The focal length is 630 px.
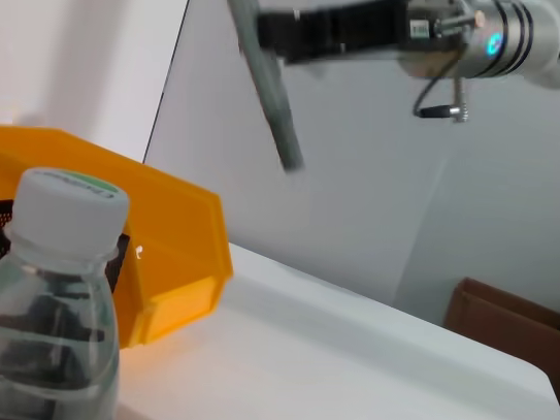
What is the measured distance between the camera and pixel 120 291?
1.373 ft

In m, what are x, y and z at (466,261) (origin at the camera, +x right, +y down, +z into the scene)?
(0.802, 0.222, 2.728)

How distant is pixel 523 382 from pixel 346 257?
0.895 ft

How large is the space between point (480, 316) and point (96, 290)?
2.481 meters

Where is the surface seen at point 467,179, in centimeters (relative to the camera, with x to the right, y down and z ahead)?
(78.9, -13.0, 266.9)

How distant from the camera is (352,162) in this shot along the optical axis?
0.854 m

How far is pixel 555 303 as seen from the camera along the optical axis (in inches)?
106.65

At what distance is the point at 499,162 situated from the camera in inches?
103.77

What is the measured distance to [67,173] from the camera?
0.195 m

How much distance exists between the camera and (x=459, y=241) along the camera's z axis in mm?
2718

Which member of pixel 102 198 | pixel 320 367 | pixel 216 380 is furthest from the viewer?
pixel 320 367

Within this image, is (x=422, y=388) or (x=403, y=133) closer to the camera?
(x=422, y=388)

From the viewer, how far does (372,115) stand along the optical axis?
840 millimetres

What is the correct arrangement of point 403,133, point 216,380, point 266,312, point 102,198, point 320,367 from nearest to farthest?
point 102,198, point 216,380, point 320,367, point 266,312, point 403,133

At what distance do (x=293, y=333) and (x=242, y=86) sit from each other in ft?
1.282

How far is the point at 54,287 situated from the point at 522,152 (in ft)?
8.749

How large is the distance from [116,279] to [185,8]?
0.591 meters

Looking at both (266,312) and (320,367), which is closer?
(320,367)

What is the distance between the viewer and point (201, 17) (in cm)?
87.6

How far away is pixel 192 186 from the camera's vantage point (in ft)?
1.786

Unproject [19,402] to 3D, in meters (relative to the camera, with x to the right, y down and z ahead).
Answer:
(-0.074, 0.055, 0.178)

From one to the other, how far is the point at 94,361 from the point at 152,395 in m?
0.256

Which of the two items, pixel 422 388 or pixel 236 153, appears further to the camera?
pixel 236 153
